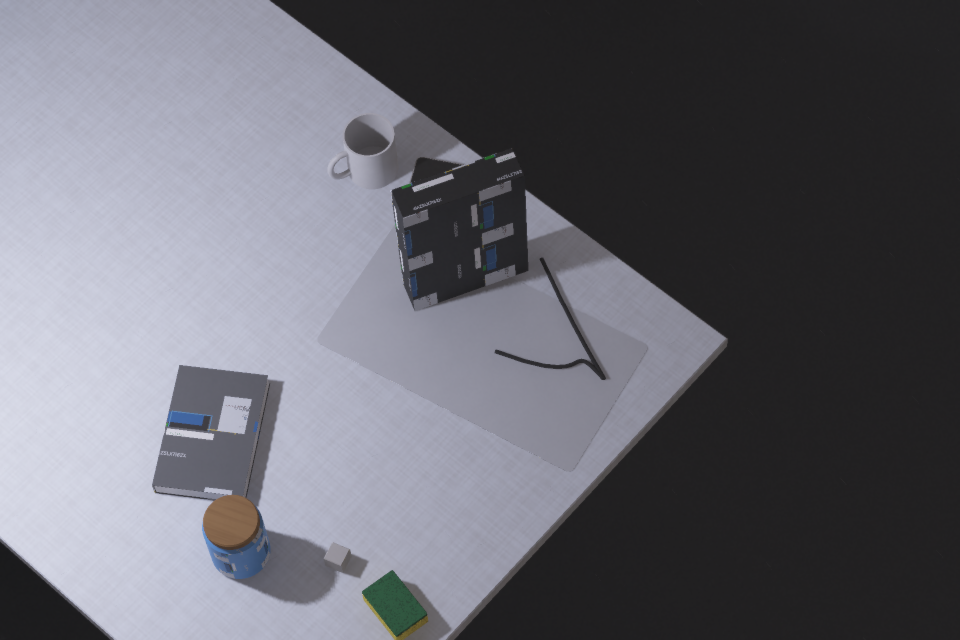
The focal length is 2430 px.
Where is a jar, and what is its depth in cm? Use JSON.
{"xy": [236, 537], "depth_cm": 344.7}
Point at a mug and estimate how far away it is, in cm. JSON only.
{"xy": [368, 152], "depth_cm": 387.5}
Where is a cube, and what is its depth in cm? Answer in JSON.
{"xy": [337, 557], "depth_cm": 352.7}
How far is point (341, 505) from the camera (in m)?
3.597
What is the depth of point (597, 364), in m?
3.682
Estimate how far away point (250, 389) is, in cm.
365.8
